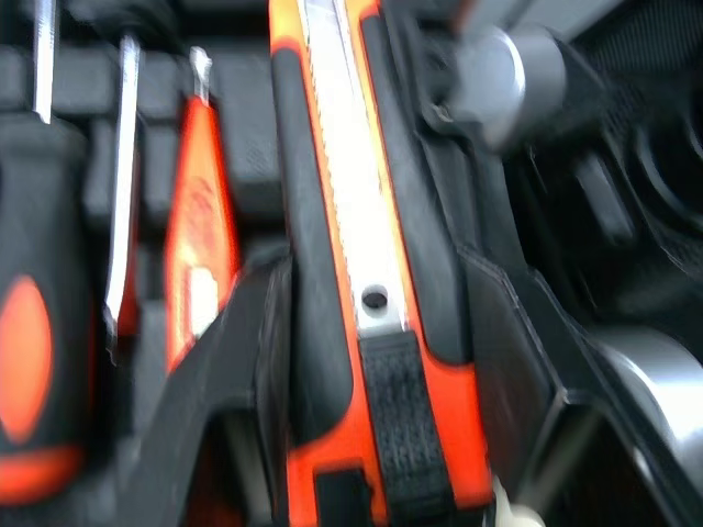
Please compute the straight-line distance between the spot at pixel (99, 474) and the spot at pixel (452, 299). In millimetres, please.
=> Looks like 85 mm.
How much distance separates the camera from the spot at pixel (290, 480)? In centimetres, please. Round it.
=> Somewhere near 8 cm.
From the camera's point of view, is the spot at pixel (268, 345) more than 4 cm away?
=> Yep.
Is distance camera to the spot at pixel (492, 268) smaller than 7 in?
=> Yep.
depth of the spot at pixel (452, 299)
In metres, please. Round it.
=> 0.09 m from the camera.
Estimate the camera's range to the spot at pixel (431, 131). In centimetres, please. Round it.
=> Close to 11 cm.
